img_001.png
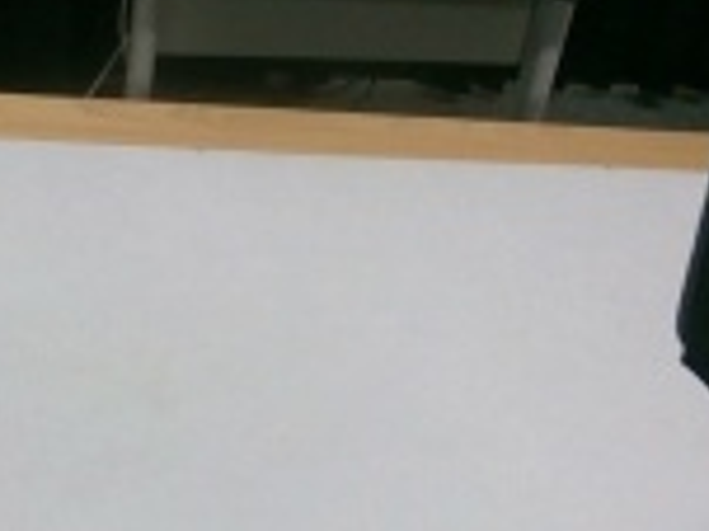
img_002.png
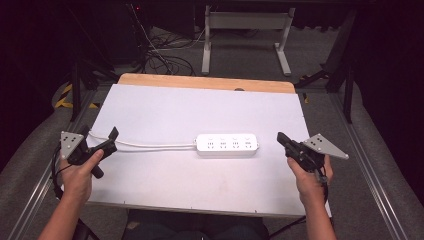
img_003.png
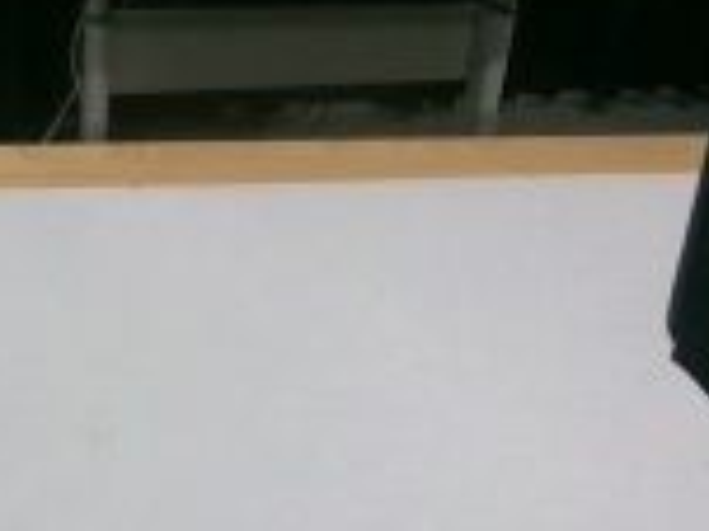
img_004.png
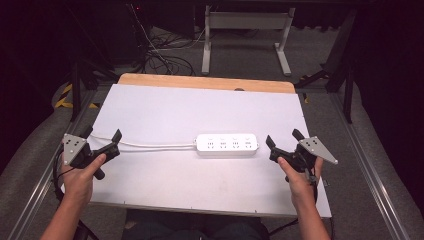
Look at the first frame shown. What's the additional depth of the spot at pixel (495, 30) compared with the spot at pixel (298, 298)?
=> ~162.8 cm
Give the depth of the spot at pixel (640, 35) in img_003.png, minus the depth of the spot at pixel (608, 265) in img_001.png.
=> 229.0 cm
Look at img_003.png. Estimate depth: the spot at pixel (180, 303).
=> ~39.2 cm
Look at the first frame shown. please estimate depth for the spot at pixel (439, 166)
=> ~50.9 cm
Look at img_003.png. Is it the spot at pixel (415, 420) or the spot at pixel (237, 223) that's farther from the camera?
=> The spot at pixel (237, 223)
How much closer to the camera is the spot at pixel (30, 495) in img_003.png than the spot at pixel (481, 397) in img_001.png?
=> 6.4 cm
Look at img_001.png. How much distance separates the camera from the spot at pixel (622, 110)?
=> ~265.6 cm
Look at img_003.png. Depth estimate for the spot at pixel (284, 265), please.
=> ~43.2 cm
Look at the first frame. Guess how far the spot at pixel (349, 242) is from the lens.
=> ~42.5 cm
